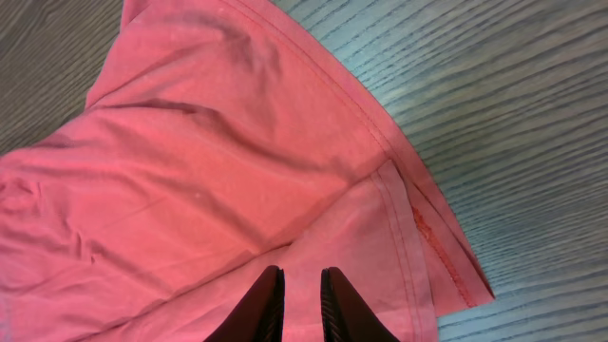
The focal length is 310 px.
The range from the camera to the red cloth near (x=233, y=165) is twenty-six centimetres.
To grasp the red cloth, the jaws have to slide left.
